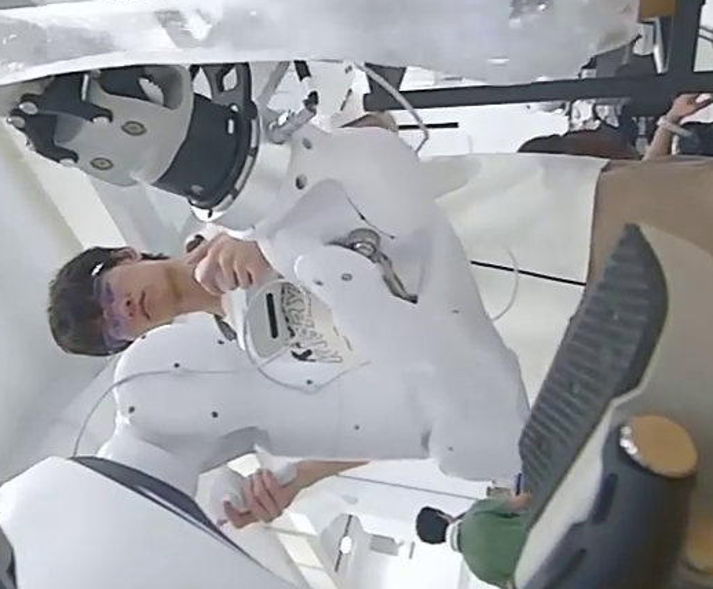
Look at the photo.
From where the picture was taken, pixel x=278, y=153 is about 35 cm away.
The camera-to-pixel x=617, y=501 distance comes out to 7 cm.
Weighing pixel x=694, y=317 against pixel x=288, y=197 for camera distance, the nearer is pixel x=694, y=317.
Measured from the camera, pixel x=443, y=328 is 45 cm away.
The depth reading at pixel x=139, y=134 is 31 cm.
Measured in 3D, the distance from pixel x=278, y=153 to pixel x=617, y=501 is 30 cm.
